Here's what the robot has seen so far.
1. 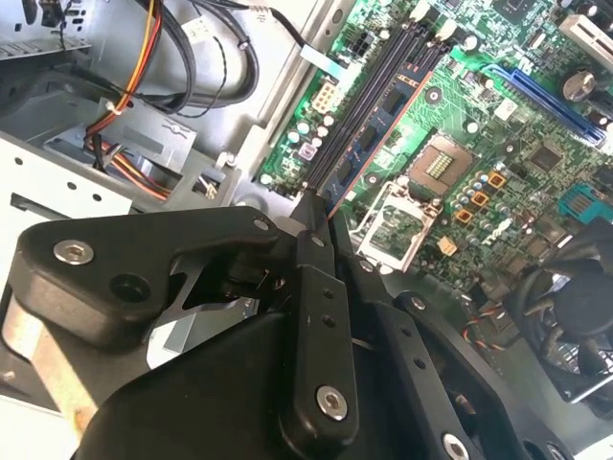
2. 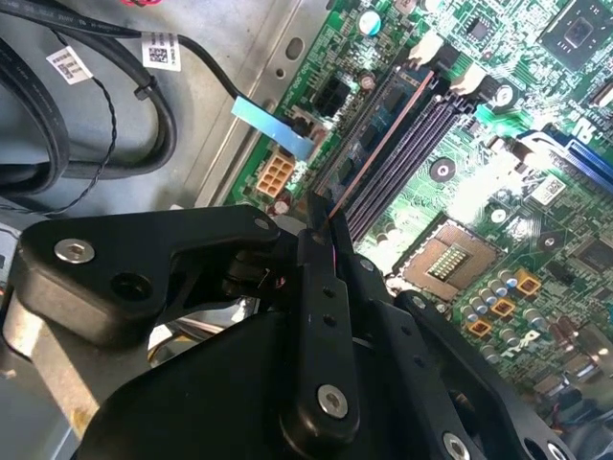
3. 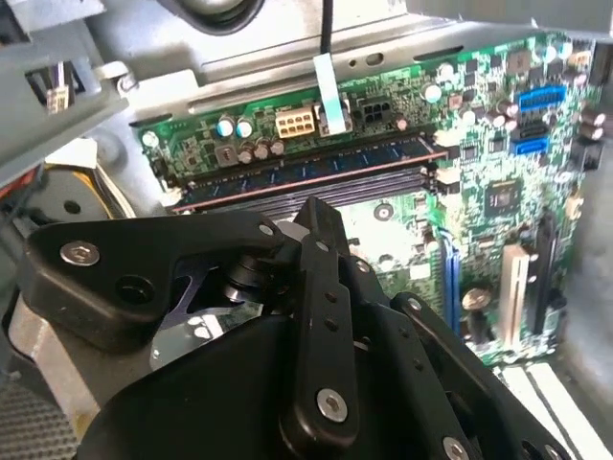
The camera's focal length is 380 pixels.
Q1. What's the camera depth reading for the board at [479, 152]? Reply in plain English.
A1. That's 8.3 inches.

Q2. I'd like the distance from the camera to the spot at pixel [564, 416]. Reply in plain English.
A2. 10.4 inches from the camera.

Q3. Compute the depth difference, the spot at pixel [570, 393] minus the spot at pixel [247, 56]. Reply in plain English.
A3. The spot at pixel [570, 393] is 3.3 inches farther back.

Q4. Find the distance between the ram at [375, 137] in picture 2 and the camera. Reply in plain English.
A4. About 6.4 inches from the camera.

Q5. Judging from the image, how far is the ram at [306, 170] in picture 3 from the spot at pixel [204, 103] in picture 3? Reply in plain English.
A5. Roughly 2.7 inches.

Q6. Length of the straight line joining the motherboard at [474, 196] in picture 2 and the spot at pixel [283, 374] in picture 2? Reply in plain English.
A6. Roughly 5.8 inches.

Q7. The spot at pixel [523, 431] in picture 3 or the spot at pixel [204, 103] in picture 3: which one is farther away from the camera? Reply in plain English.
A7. The spot at pixel [204, 103] in picture 3, by depth.

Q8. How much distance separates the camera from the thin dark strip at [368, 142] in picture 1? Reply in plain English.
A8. It's roughly 11.1 inches from the lens.

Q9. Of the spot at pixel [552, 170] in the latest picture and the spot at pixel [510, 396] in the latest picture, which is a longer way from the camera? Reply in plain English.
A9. The more distant is the spot at pixel [552, 170] in the latest picture.

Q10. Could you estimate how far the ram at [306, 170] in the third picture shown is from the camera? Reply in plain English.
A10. Somewhere near 7.5 inches.

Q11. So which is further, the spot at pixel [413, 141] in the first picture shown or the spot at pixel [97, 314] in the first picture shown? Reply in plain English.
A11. It would be the spot at pixel [413, 141] in the first picture shown.

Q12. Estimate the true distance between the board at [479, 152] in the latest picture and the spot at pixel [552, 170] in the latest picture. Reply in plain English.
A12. 1.8 inches

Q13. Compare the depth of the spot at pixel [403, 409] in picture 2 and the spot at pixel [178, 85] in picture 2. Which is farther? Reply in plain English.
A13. The more distant is the spot at pixel [178, 85] in picture 2.

